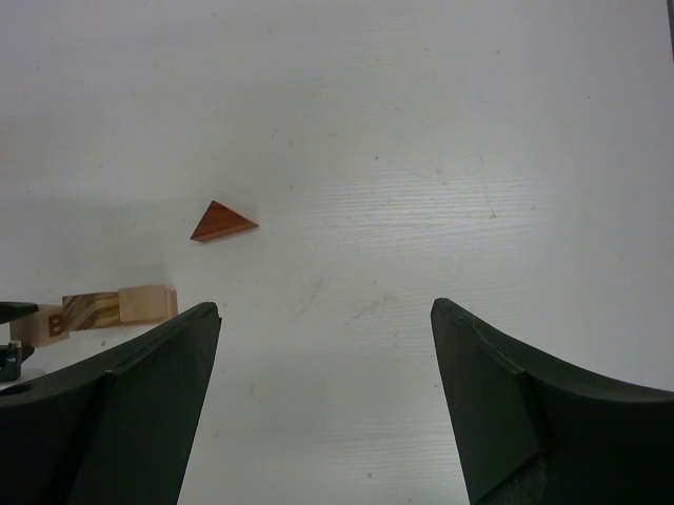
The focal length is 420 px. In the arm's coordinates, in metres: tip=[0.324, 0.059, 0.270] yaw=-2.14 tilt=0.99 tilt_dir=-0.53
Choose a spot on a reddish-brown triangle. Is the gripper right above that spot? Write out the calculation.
Reddish-brown triangle: pixel (222, 222)
Spot straight below the gripper: (352, 304)
Offset right in the image: about -0.115 m
Offset up in the image: about 0.075 m
Image right, in the arm's axes = (cos(yaw), sin(yaw)) = (cos(-2.14), sin(-2.14)) = (-0.539, -0.842)
Image up, in the arm's axes = (-sin(yaw), cos(yaw)) = (0.842, -0.539)
Move = offset right * image right + offset up * image up = -0.115 * (-0.539, -0.842) + 0.075 * (0.842, -0.539) = (0.125, 0.056) m
New position = tip + move = (0.324, 0.059) + (0.125, 0.056) = (0.449, 0.115) m
Length of the move = sqrt(0.125^2 + 0.056^2) = 0.137 m
Lined up (within 0.02 m)? 0.137 >= 0.02, so no
